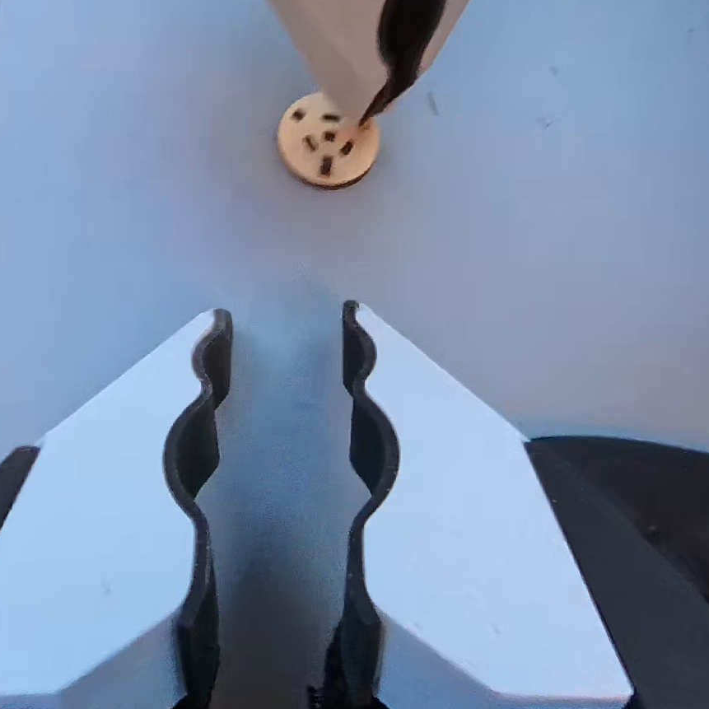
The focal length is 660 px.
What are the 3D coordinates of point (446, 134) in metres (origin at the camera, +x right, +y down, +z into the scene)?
(0.022, -0.058, 0.180)

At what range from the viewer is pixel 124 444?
9.2 centimetres

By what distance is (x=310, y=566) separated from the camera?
0.149 meters

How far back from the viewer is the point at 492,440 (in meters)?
0.097

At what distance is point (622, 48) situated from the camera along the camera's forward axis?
0.193 meters

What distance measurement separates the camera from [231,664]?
0.142m

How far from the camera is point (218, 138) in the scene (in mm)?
170

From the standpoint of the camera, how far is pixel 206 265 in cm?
16.2

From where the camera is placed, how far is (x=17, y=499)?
0.267 feet

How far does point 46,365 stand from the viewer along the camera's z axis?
15.1 cm
